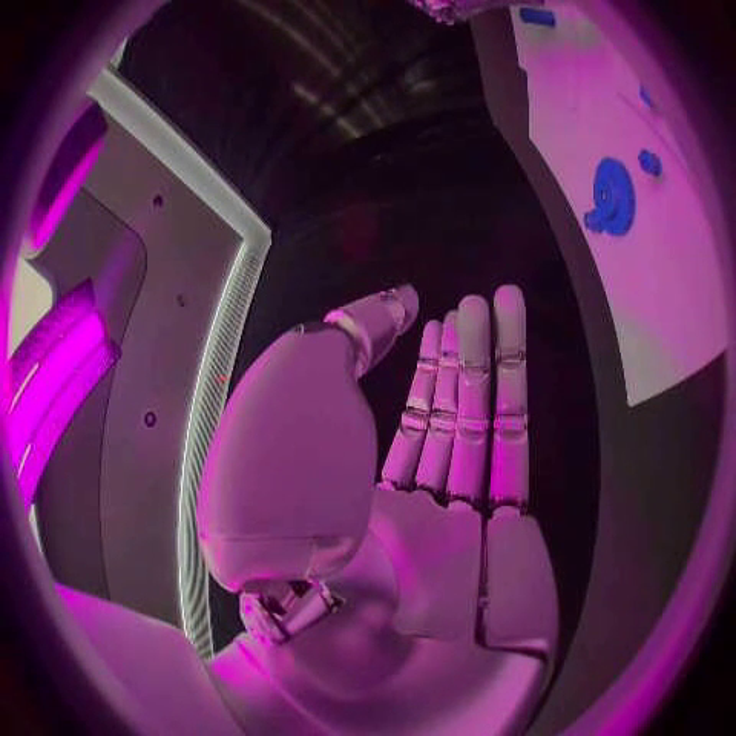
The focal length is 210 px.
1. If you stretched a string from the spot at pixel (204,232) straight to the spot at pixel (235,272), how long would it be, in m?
0.367 meters
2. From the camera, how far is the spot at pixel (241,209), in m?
1.371 meters
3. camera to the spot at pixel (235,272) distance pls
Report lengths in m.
1.352 meters
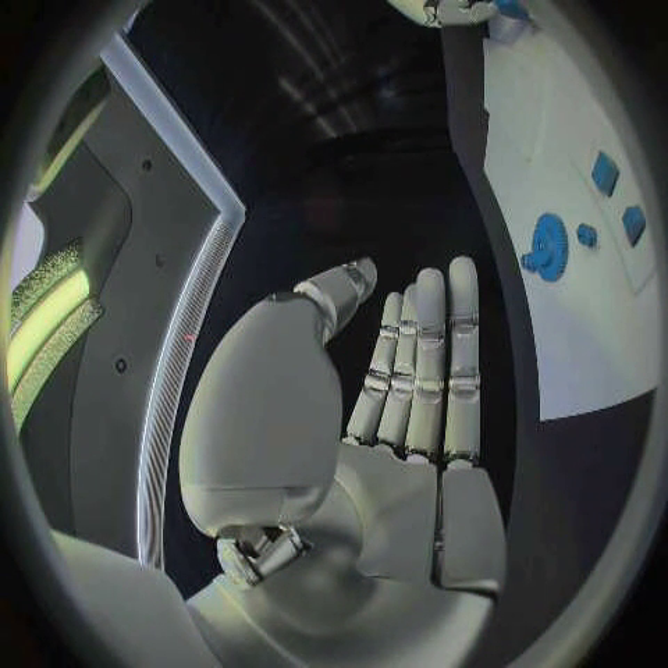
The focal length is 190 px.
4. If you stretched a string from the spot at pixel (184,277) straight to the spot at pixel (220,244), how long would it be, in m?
0.380 meters
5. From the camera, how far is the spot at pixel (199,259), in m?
1.266 meters
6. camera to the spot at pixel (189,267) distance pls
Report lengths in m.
1.225 meters
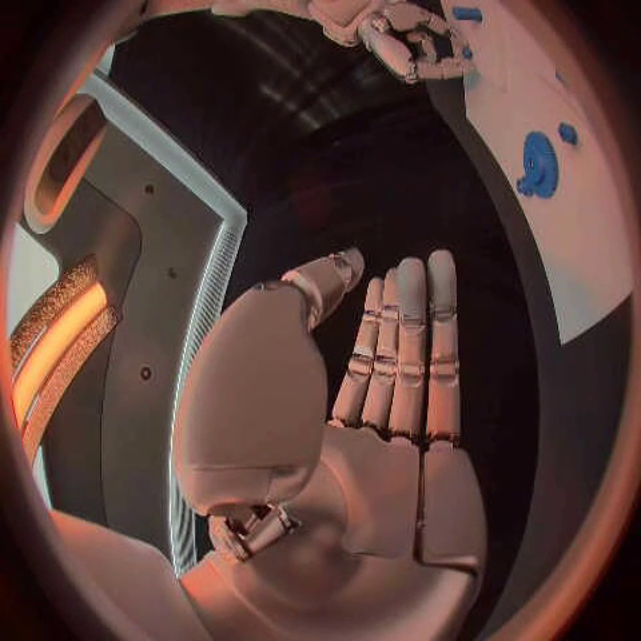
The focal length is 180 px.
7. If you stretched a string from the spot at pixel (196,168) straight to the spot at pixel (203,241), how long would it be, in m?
0.626 meters
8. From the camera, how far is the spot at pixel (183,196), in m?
1.194 meters
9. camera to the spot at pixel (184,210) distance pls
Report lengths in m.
1.216 meters
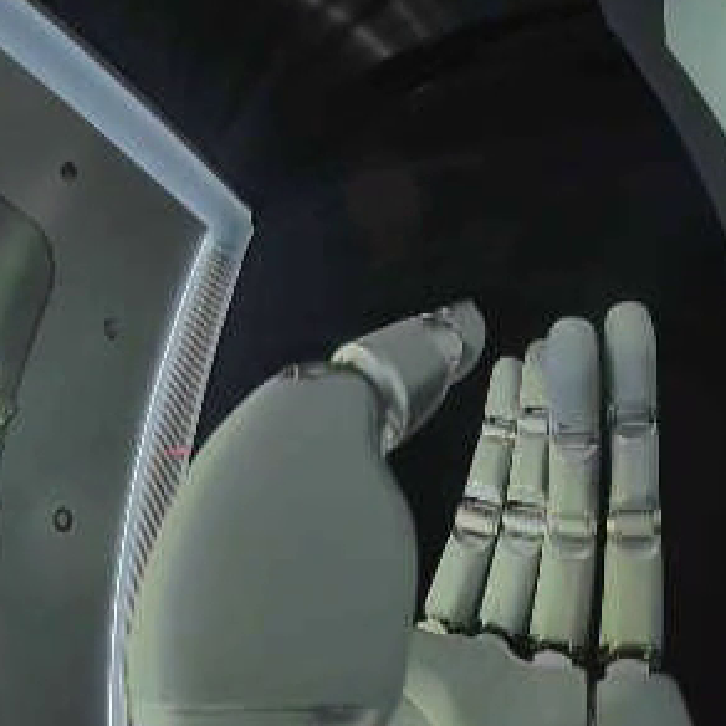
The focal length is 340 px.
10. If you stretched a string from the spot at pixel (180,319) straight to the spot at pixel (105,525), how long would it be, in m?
0.806 meters
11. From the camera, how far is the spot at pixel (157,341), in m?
1.446 meters
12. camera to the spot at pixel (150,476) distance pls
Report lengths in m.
1.285 meters
